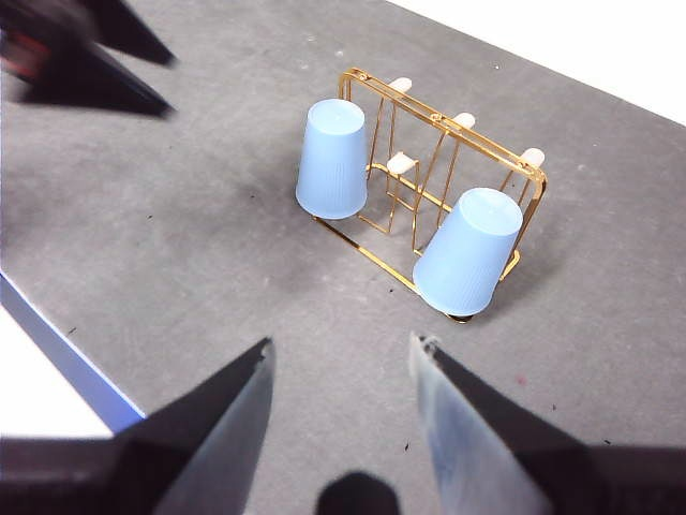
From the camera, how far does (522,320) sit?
0.52 m

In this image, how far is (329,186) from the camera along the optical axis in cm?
48.8

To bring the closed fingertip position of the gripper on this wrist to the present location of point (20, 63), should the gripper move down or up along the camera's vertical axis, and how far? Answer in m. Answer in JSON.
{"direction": "up", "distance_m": 0.135}

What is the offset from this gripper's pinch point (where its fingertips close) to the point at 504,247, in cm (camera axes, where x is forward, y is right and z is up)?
(27.2, 12.8, 3.3)

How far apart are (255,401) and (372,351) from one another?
388mm

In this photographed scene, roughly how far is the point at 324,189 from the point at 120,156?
1.018ft

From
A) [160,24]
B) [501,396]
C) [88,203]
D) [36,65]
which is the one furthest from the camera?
[160,24]

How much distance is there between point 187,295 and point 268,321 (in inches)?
3.66

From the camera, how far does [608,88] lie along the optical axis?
761 mm

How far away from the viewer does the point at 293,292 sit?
0.52 m

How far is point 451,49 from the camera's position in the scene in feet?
2.67

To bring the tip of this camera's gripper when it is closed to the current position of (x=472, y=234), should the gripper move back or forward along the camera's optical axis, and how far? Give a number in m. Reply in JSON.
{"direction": "forward", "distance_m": 0.266}

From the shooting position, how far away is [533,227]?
0.59 meters

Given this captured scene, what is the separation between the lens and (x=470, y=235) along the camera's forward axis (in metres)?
0.40

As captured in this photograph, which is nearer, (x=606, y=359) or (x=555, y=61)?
(x=606, y=359)

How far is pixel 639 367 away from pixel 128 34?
542 mm

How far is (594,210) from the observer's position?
61.2 centimetres

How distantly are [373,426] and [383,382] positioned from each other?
0.142ft

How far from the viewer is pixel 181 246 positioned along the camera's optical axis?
0.55m

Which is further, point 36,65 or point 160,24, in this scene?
point 160,24

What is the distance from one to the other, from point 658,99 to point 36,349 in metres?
0.87

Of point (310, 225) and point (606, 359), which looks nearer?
point (606, 359)

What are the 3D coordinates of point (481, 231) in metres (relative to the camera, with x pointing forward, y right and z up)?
(0.394, 0.106, 0.020)

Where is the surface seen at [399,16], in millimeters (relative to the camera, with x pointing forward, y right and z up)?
(868, 85, 428)

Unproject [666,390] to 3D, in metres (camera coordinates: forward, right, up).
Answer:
(0.476, 0.309, -0.132)

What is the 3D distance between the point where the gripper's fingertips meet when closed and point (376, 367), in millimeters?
355

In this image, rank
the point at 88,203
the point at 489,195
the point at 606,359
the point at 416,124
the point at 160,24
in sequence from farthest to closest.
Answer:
the point at 160,24 > the point at 416,124 > the point at 88,203 > the point at 606,359 > the point at 489,195
